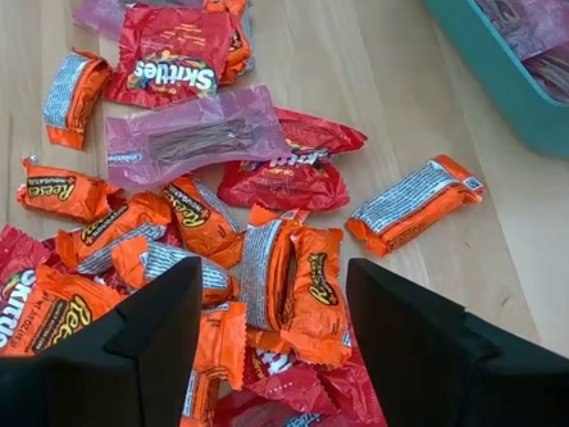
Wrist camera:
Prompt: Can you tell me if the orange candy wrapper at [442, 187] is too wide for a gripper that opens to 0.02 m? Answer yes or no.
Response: yes

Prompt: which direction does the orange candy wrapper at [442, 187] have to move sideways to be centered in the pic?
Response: left

